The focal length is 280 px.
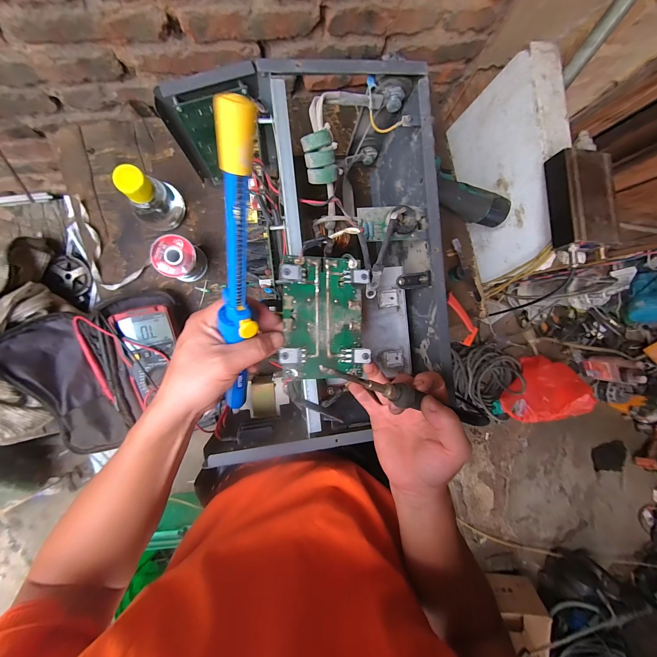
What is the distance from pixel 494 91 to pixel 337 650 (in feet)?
2.606

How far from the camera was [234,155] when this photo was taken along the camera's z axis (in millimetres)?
161

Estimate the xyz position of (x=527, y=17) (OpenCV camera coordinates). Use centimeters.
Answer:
(38.2, -59.7, 54.1)

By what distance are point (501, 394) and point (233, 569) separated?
4.651 feet

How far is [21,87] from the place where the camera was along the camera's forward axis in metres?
0.520

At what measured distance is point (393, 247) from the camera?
0.484 m

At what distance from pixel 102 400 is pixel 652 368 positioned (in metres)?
2.218

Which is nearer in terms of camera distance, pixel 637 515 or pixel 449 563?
pixel 449 563

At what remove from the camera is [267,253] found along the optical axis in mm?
324

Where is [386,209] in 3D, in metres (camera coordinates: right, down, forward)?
(0.073, -0.151, 0.356)

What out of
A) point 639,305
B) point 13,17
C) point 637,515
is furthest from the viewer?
point 637,515

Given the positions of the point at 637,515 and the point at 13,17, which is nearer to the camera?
the point at 13,17

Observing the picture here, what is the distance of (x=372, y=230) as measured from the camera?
1.150 feet

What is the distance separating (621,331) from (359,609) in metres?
1.769

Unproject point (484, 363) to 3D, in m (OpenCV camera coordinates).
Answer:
(0.724, 0.164, 1.309)

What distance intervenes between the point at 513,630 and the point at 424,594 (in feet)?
5.705

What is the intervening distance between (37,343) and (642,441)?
242.3cm

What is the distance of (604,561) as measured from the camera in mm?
1481

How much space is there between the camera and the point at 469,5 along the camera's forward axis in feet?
1.760

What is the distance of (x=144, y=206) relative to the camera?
17.02 inches

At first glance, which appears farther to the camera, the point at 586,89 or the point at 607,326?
the point at 607,326

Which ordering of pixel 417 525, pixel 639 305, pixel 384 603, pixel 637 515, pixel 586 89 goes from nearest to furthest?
pixel 384 603, pixel 417 525, pixel 586 89, pixel 639 305, pixel 637 515

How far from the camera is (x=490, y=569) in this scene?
1424 millimetres
